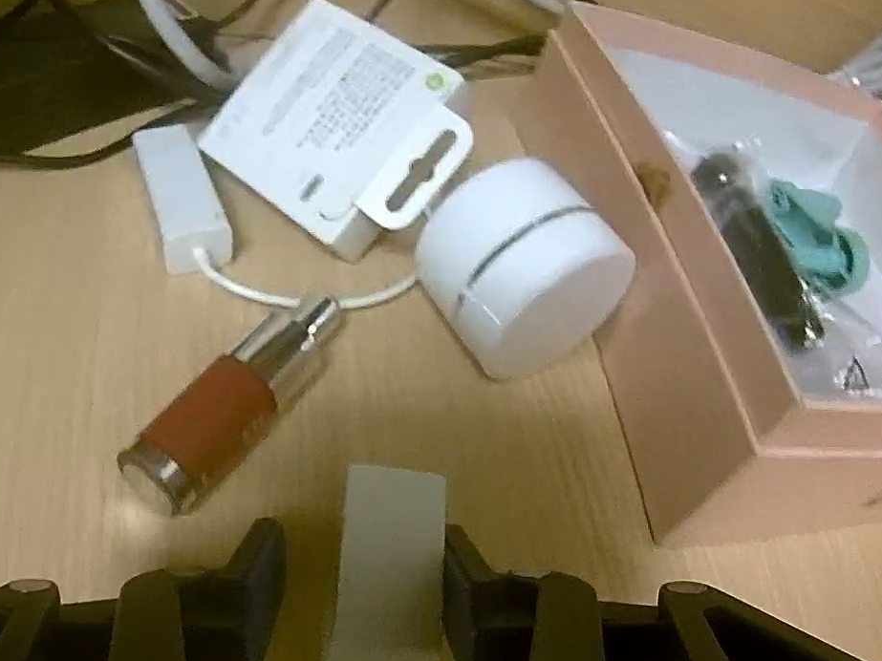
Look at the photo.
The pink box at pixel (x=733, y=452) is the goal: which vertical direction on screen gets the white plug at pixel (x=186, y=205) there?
down
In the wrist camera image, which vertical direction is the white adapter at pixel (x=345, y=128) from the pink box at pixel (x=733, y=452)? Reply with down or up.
up
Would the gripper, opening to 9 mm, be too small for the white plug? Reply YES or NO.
YES
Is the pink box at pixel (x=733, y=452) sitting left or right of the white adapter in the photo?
right
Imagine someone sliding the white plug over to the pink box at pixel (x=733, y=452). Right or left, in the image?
right
